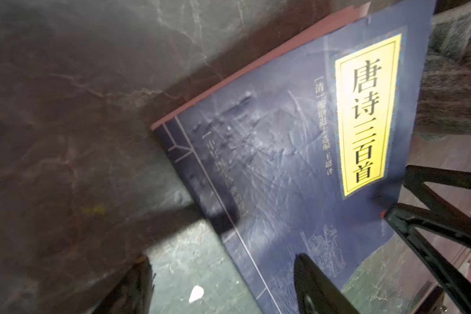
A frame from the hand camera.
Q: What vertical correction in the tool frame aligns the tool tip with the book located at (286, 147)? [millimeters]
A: 37 millimeters up
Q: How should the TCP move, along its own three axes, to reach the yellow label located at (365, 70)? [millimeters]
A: 71 millimeters to the right; 73 millimeters up; 46 millimeters forward
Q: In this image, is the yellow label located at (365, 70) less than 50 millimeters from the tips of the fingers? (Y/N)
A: N
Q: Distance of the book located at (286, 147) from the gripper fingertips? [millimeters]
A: 63 millimeters
